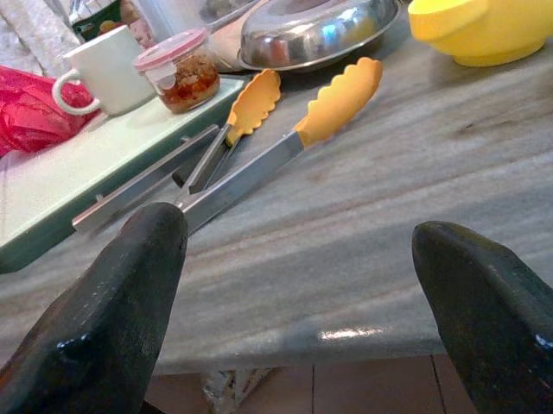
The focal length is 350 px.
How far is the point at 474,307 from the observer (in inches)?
2.86

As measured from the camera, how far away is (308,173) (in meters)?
0.23

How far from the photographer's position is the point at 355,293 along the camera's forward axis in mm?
149

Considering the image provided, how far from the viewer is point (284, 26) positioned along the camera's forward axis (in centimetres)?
32.5

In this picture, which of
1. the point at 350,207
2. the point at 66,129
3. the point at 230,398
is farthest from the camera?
the point at 230,398

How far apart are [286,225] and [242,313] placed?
0.181 feet

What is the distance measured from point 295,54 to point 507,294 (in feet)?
0.99

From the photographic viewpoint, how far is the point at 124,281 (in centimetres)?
6.5

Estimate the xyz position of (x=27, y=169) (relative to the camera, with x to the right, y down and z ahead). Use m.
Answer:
(-0.292, -0.042, 0.400)

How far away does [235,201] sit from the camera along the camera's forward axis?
23.1cm

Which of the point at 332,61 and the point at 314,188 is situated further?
the point at 332,61

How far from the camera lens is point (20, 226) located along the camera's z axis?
11.12 inches

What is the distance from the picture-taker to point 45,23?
0.69m

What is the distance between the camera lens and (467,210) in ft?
0.52

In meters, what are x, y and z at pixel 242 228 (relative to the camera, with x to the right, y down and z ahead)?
(-0.023, 0.013, 0.208)

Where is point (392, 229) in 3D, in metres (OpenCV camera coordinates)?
(0.053, 0.011, 0.166)

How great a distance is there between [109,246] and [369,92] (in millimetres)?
217

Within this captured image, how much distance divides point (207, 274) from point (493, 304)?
0.15 m

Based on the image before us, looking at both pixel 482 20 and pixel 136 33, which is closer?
pixel 482 20

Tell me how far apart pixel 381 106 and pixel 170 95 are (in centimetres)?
20.4

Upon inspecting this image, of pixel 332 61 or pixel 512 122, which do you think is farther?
pixel 332 61

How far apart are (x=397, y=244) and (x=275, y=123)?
0.17 meters

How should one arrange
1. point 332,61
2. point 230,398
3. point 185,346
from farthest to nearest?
point 230,398
point 332,61
point 185,346
